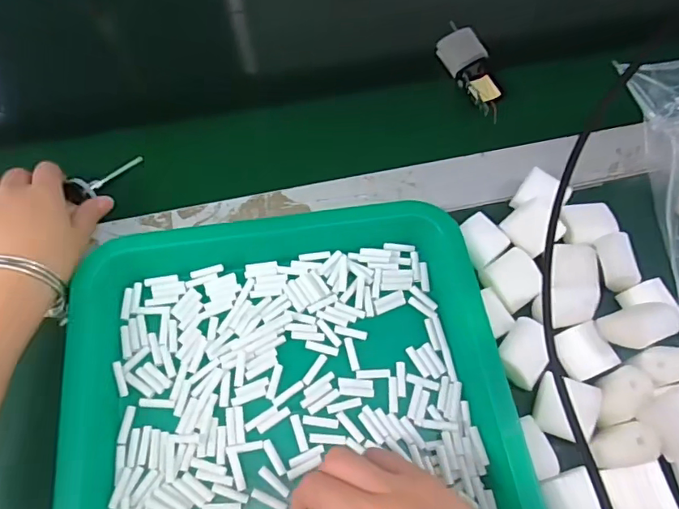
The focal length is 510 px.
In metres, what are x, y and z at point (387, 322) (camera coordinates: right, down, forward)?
(0.033, 0.047, 0.349)

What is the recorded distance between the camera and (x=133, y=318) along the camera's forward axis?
342 millimetres

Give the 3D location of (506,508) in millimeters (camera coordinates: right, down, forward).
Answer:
(97, 147, 292)

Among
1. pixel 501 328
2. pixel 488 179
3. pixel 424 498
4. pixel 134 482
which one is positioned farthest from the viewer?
pixel 488 179

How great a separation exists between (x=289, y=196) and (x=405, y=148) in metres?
0.126

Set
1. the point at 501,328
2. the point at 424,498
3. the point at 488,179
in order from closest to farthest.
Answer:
the point at 424,498, the point at 501,328, the point at 488,179

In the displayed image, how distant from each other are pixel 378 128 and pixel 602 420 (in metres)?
0.301

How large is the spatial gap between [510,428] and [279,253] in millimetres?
190

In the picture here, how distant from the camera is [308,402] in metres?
0.322

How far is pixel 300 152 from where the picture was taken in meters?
0.479

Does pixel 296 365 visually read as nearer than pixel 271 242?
Yes

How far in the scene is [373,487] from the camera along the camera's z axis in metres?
0.251

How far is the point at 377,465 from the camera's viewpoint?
266 mm

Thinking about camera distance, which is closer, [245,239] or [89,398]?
[89,398]

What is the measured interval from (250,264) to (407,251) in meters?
0.114

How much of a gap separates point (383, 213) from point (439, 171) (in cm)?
7.9

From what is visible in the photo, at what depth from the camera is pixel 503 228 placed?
379 millimetres

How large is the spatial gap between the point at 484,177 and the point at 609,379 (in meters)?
0.177

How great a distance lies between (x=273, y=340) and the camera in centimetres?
33.8

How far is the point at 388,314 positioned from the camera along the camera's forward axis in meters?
0.351

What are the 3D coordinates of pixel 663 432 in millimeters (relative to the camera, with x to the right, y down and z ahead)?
(190, 104, 296)

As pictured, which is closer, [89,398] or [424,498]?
[424,498]

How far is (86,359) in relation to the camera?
0.307 metres
